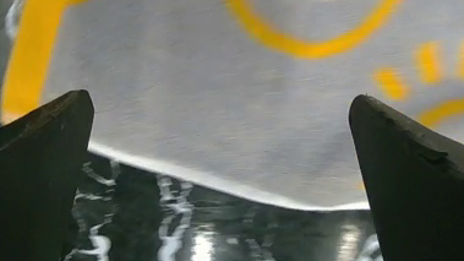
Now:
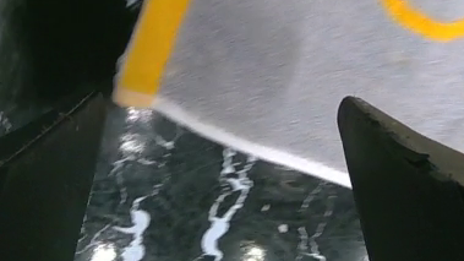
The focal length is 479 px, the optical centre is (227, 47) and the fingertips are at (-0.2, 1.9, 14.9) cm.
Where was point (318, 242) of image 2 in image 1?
[271, 250]
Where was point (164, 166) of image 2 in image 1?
[111, 199]
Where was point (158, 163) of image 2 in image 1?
[104, 197]
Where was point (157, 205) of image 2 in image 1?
[113, 230]
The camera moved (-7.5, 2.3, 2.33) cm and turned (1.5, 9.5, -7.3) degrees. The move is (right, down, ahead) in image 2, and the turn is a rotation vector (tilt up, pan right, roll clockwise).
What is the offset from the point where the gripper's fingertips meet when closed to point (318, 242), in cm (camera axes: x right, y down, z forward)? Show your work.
Match in image 1: (271, 250)
Lens distortion: small
With the camera's turn undone = (271, 250) rotated by (-1.5, -9.5, 7.3) degrees = (164, 265)
Disparity in x = 164 − 318 = -154 px
Pixels from centre = 164 − 227 = -63 px
Depth = (focal length × move right − pixels from centre × move ahead) / disparity = (479 × (-7.5) − (-63) × 2.33) / (-154) = (-3592.5 − (-146.79)) / (-154) = -3445.71 / (-154) = 22.4 cm
Right of the camera = (x − centre x) × depth / focal length = (318 − 227) × 22.4 / 479 = 4.3 cm
Down from the camera = (y − centre y) × depth / focal length = (242 − 47) × 22.4 / 479 = 9.1 cm
From the fingertips = (right, down, depth) − fingertips = (4.3, 9.1, 22.4) − (-0.2, 1.9, 14.9) = (4.5, 7.2, 7.5) cm
Between the fingers? no
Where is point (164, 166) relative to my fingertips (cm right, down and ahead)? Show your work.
Match in image 1: (111, 199)
Lens distortion: small
With the camera's turn undone = (111, 199) rotated by (-1.5, -9.5, 7.3) degrees = (0, 200)
Disparity in x = 0 − 164 = -164 px
Pixels from centre = 0 − 227 = -227 px
Depth = (focal length × move right − pixels from centre × move ahead) / disparity = (479 × (-7.5) − (-227) × 2.33) / (-164) = (-3592.5 − (-528.91)) / (-164) = -3063.59 / (-164) = 18.7 cm
Right of the camera = (x − centre x) × depth / focal length = (164 − 227) × 18.7 / 479 = -2.5 cm
Down from the camera = (y − centre y) × depth / focal length = (166 − 47) × 18.7 / 479 = 4.6 cm
From the fingertips = (right, down, depth) − fingertips = (-2.5, 4.6, 18.7) − (-0.2, 1.9, 14.9) = (-2.3, 2.7, 3.8) cm
Between the fingers? no
